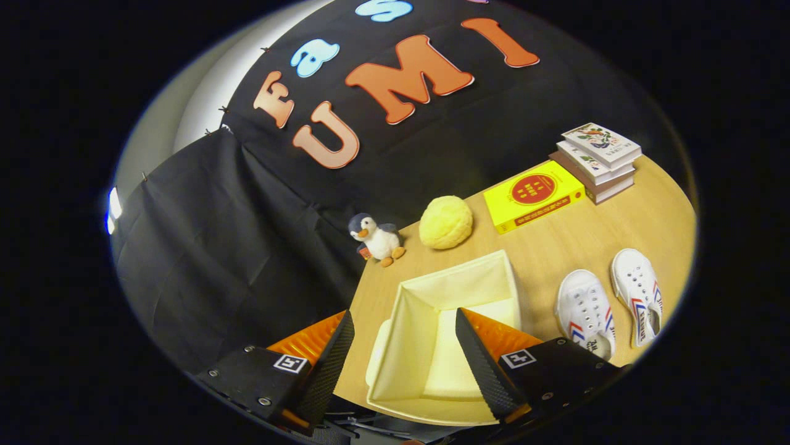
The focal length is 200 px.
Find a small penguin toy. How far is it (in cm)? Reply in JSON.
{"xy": [377, 235], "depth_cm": 69.9}
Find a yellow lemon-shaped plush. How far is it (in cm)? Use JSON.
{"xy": [445, 221], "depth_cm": 51.7}
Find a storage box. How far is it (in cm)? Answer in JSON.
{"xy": [418, 376], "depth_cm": 27.7}
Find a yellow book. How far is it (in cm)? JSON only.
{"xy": [541, 189], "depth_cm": 43.5}
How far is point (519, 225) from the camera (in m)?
0.45
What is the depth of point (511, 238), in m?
0.45
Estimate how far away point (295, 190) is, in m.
1.01
